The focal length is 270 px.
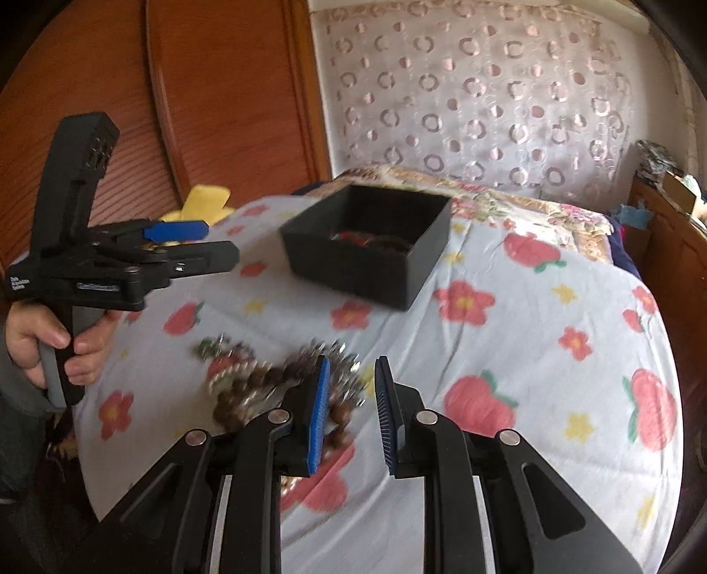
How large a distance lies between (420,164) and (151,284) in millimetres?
2155

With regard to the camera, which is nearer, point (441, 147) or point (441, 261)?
point (441, 261)

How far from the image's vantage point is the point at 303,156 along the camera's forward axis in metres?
1.22

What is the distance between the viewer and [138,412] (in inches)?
6.33

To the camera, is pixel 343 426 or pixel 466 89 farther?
pixel 466 89

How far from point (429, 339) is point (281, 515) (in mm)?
156

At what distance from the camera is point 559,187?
55.23 inches

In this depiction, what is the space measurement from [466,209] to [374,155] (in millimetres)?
1348

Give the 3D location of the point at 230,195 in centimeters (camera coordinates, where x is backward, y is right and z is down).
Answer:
(-93.5, -47.7, -40.1)

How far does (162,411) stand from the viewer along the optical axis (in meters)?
0.16

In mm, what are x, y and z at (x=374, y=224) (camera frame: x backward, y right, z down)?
(-315, 26, -88)

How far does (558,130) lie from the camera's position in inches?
45.61

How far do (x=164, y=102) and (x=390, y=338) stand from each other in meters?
0.95

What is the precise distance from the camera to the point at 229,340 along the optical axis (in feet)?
0.71

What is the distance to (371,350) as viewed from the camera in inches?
7.64

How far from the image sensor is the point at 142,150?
1.887ft

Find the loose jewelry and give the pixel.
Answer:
(283, 384)

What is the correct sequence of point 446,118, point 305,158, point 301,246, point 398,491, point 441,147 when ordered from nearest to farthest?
point 398,491, point 301,246, point 305,158, point 446,118, point 441,147

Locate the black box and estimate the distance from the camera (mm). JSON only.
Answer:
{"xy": [367, 252], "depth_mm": 199}
